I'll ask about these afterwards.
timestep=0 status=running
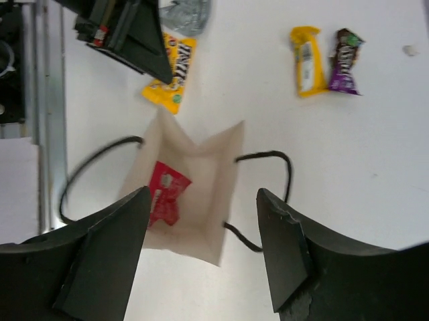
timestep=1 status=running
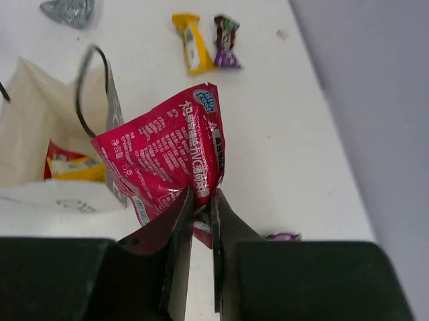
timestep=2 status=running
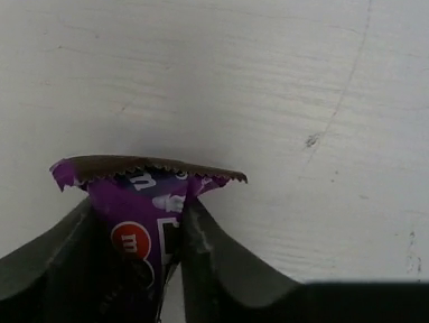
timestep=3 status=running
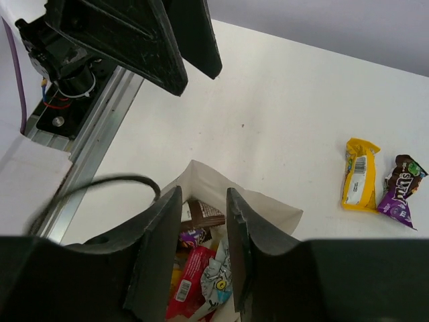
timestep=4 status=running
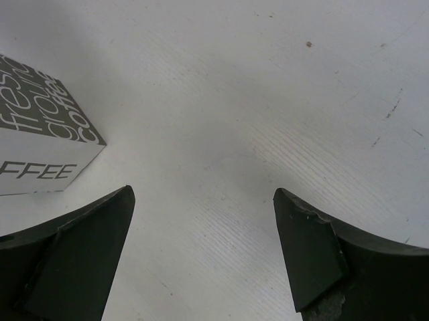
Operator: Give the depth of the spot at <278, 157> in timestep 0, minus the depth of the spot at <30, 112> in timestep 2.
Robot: 0.31 metres
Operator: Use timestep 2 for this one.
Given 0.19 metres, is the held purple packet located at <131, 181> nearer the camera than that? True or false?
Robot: true
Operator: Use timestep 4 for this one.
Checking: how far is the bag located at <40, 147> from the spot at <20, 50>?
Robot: 0.24 metres
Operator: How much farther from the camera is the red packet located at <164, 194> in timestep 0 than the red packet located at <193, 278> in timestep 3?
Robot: 0.06 metres
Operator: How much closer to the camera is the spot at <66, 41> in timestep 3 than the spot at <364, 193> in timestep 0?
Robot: 0.10 metres
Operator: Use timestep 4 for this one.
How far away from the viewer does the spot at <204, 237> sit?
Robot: 0.31 metres
